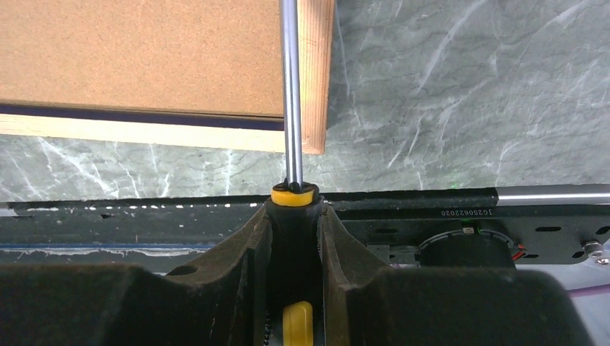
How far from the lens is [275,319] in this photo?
117mm

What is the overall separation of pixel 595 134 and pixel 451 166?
0.243 ft

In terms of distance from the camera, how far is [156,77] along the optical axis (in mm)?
160

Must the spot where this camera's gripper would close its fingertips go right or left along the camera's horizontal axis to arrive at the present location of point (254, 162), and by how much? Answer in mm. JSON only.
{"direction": "left", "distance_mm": 31}

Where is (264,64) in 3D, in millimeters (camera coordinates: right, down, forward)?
(-22, -52, 151)

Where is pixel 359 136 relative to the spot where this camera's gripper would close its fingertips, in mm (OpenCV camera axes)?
(34, -39, 32)

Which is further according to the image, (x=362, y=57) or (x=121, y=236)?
(x=121, y=236)

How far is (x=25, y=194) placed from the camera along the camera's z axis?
0.835 ft

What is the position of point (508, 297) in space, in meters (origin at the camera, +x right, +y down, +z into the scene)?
(0.020, 0.013, 0.032)

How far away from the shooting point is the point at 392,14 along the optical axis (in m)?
0.13

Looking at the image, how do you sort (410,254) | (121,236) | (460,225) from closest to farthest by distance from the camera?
(460,225) < (410,254) < (121,236)

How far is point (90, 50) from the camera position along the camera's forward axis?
0.15 m

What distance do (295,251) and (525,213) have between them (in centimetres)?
18.1

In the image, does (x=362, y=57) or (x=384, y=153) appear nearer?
(x=362, y=57)

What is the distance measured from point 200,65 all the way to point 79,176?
0.15 m

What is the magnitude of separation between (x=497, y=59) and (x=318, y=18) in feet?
0.28

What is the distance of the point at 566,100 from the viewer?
153mm

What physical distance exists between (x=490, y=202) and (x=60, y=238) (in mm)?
388

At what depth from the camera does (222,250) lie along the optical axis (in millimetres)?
89

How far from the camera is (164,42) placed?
0.476 feet

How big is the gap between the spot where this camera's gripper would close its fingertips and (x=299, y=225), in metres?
0.03

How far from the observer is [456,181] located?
203mm

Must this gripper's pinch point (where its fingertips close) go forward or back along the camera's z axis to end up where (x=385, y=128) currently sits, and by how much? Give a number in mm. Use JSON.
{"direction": "forward", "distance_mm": 26}

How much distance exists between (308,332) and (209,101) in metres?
0.12

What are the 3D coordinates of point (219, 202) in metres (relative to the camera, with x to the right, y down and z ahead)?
(-0.071, 0.024, 0.241)

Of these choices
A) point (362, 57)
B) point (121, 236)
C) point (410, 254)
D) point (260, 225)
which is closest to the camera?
point (260, 225)
